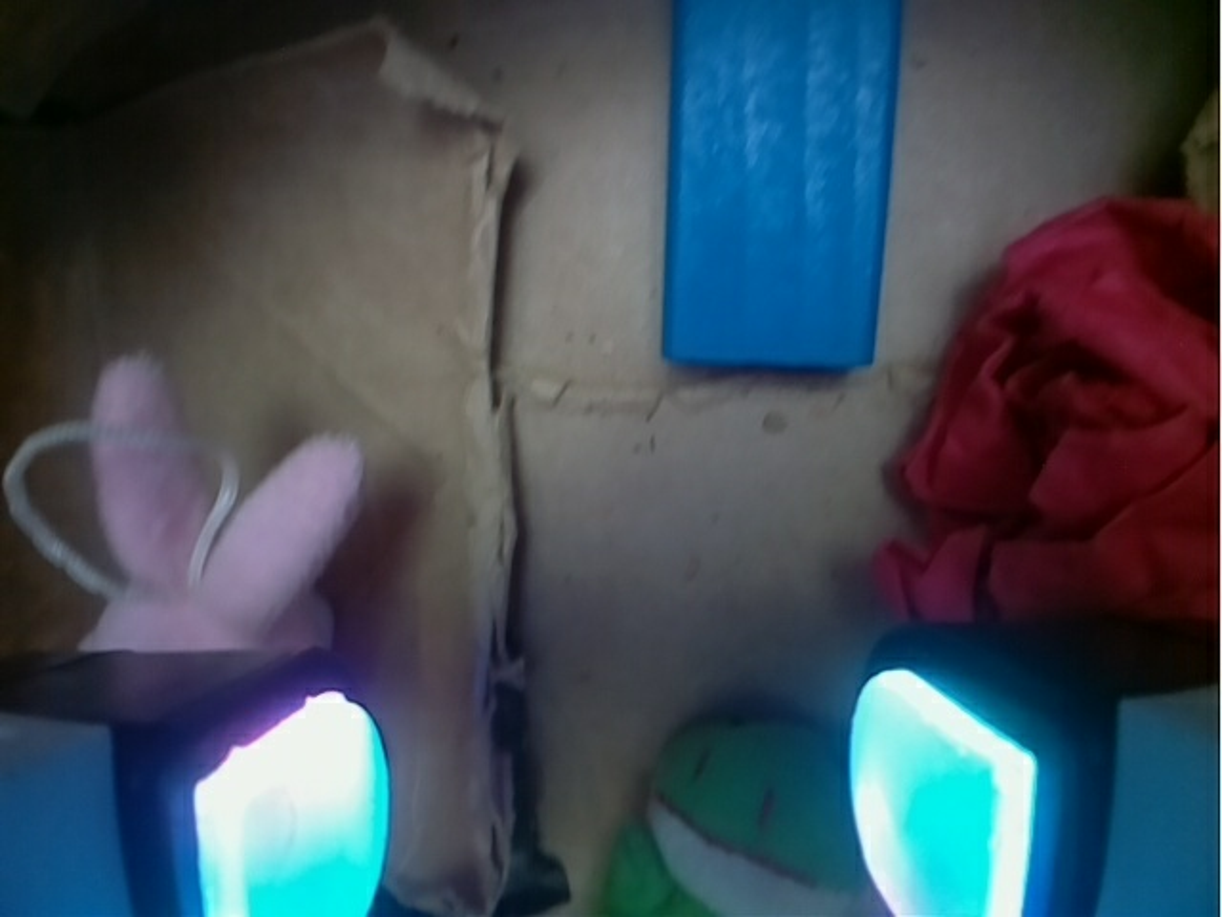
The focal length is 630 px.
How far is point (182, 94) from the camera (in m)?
0.118
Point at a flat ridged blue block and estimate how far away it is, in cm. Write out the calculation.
Position in the image: (783, 182)
Opposite edges: (669, 180), (888, 188)
Apparent size = sqrt((888 - 669)^2 + (188 - 180)^2) = 219 px
Actual size ≈ 3.0 cm
Depth = focal length * actual size / apparent size = 630 * 3.0 / 219 = 8.6 cm
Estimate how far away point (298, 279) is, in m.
0.120
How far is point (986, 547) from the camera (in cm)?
7.7
